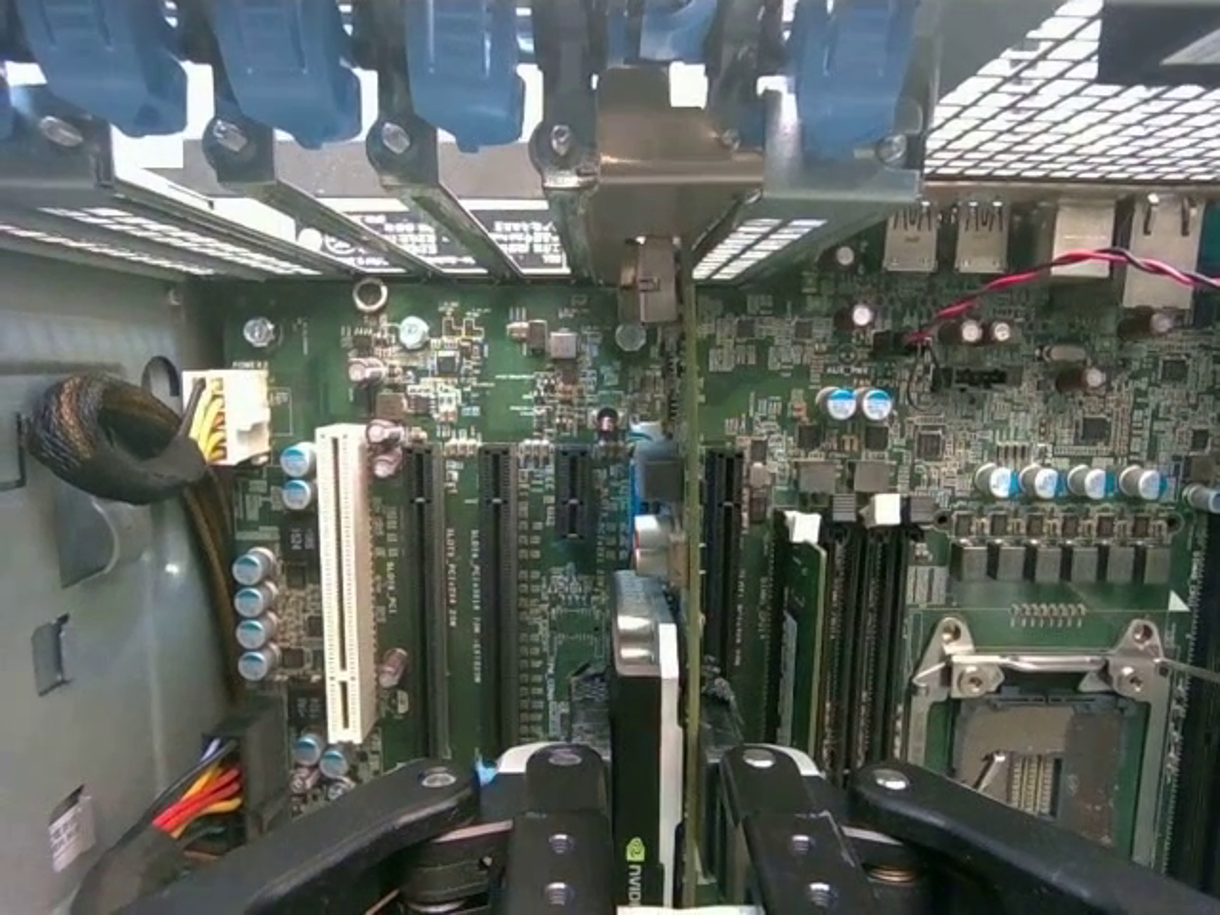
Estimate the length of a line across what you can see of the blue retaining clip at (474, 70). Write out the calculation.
Actual span ≈ 1.1 cm
Edges: (411, 78), (517, 66)
Span in pixels = √((517 − 411)² + (78 − 66)²) = 107 px
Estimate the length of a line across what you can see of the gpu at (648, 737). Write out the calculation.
Actual span ≈ 1.2 cm
Edges: (610, 737), (681, 737)
Span in pixels = 681 − 610 = 71 px
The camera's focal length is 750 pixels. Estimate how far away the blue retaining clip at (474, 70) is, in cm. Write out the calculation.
Distance from the camera = focal length × actual span / span in pixels = 750 × 1.1 / 107 = 7.7 cm
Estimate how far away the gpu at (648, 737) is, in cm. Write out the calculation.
Distance from the camera = focal length × actual span / span in pixels = 750 × 1.2 / 71 = 12.7 cm
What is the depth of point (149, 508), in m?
0.182
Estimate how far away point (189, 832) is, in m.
0.180
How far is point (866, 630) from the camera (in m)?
0.212
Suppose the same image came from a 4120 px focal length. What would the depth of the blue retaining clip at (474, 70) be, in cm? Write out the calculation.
Distance from the camera = focal length × actual span / span in pixels = 4120 × 1.1 / 107 = 42.4 cm
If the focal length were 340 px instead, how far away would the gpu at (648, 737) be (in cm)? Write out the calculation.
Distance from the camera = focal length × actual span / span in pixels = 340 × 1.2 / 71 = 5.7 cm
